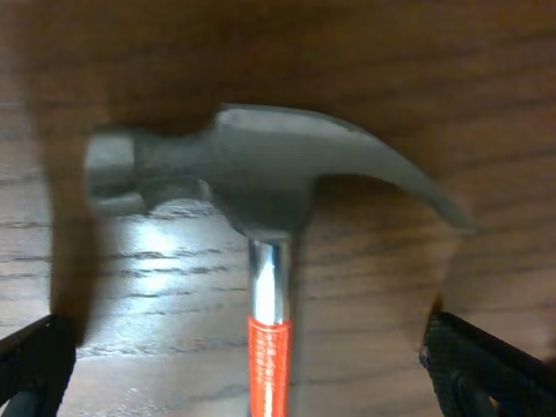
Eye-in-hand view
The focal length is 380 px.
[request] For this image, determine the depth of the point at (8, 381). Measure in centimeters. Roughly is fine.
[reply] The point at (8, 381) sits about 7 cm away.
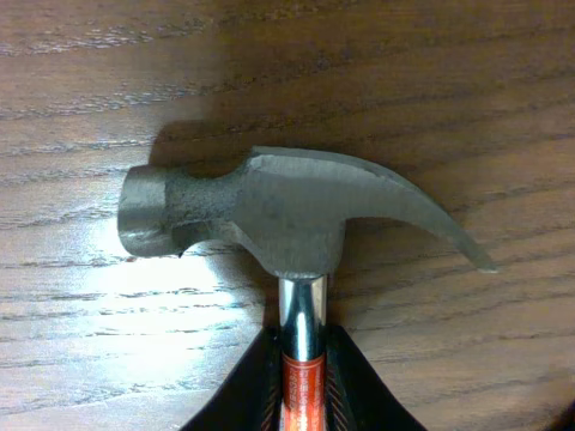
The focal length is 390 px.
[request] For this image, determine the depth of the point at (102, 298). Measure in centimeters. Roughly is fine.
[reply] The point at (102, 298) sits about 9 cm away.
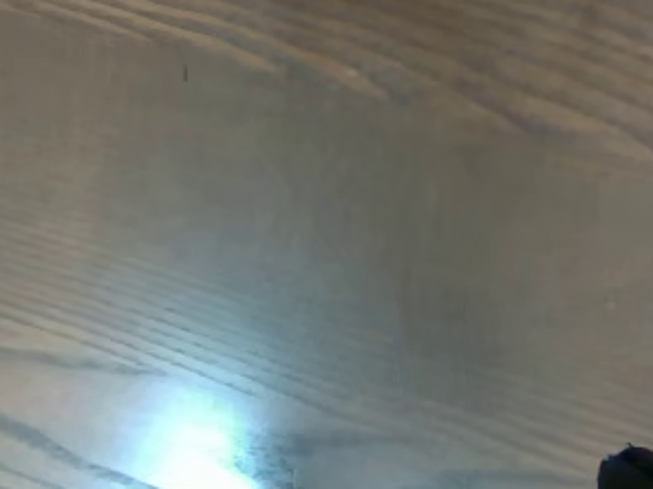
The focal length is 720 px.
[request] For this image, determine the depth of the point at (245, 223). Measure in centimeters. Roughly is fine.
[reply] The point at (245, 223) sits about 40 cm away.
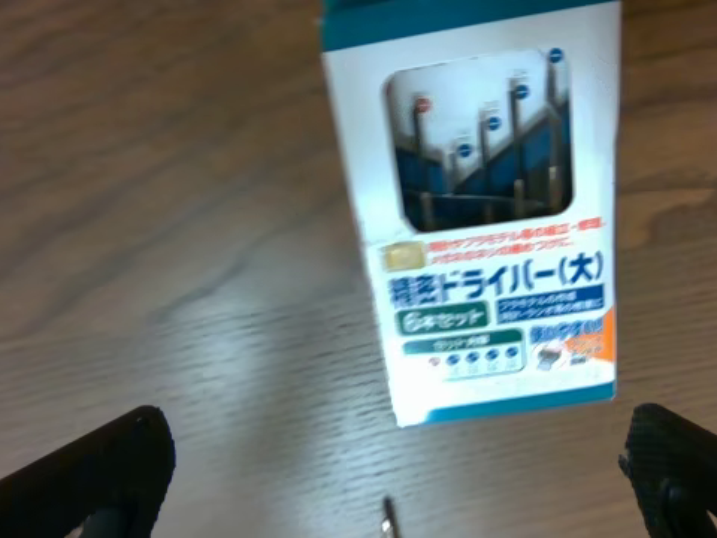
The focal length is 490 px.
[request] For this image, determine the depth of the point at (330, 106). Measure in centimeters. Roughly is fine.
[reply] The point at (330, 106) sits about 15 cm away.
